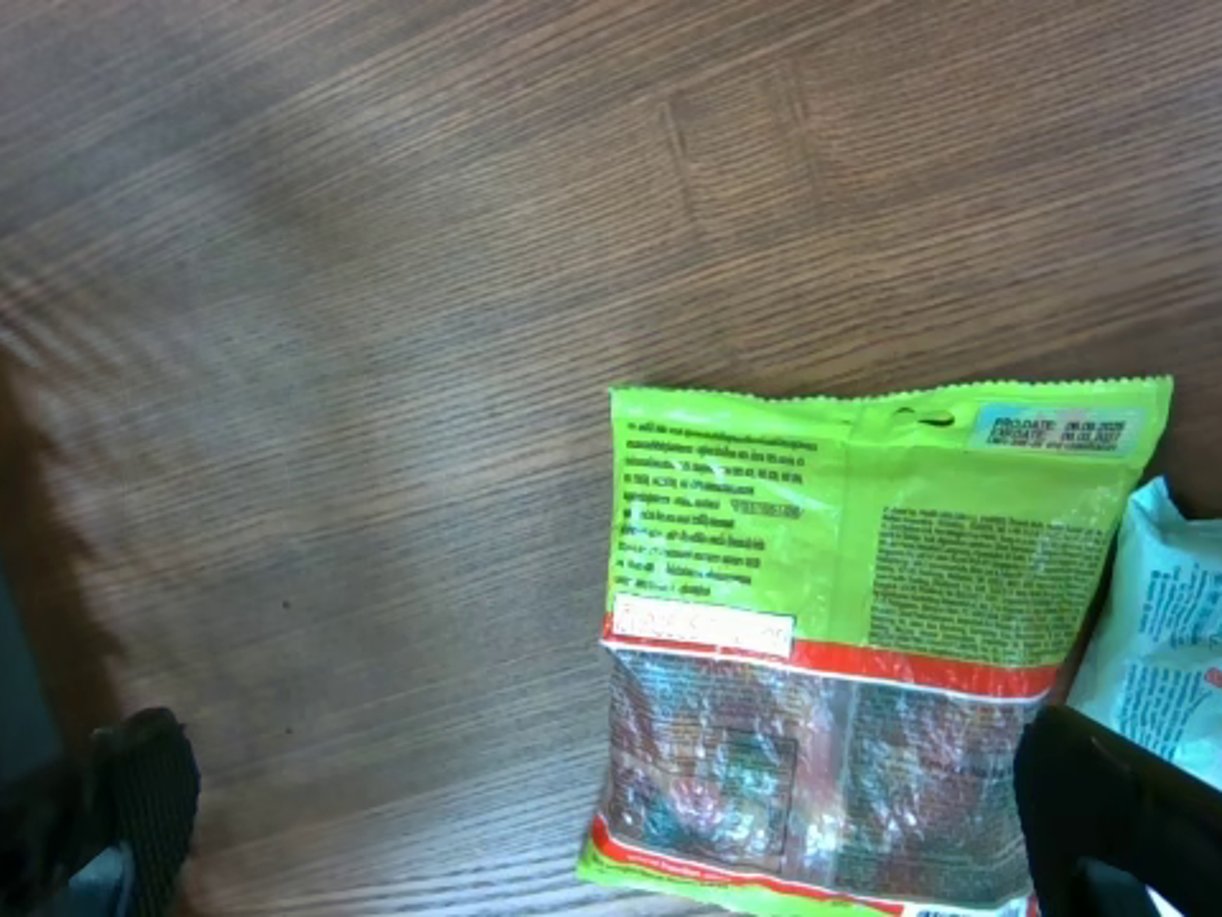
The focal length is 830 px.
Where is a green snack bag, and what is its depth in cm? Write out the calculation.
Pixel: (859, 538)
Endpoints: (607, 620), (1062, 654)
Span in pixels = sqrt((1062 - 607)^2 + (654 - 620)^2) = 456 px
Real span ≈ 12.1 cm
Distance = focal length * real span / span in pixels = 830 * 12.1 / 456 = 22.0 cm
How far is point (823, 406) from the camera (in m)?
0.221
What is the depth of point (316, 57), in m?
0.253
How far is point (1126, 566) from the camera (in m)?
0.212
